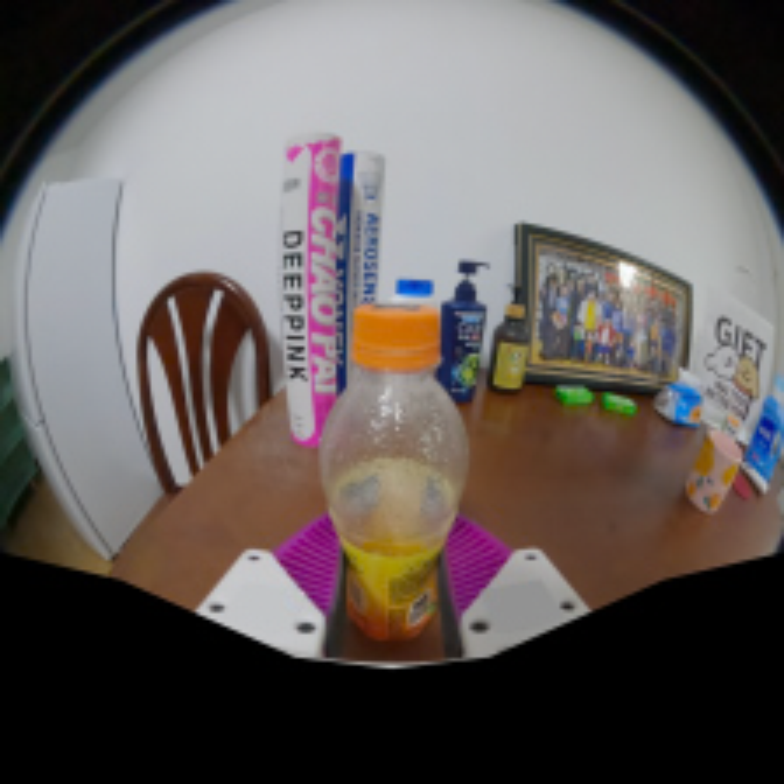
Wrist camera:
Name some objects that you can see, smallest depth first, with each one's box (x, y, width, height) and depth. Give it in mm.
pink and white tube: [280, 133, 63, 315], 254 mm
blue and white tube: [336, 150, 49, 242], 337 mm
dark blue pump bottle: [438, 259, 52, 143], 469 mm
green plastic packet: [602, 392, 35, 24], 514 mm
green plastic packet: [556, 385, 39, 21], 545 mm
amber pump bottle: [486, 287, 42, 105], 556 mm
brown wooden chair: [136, 273, 134, 221], 581 mm
framed group photo: [514, 224, 179, 168], 586 mm

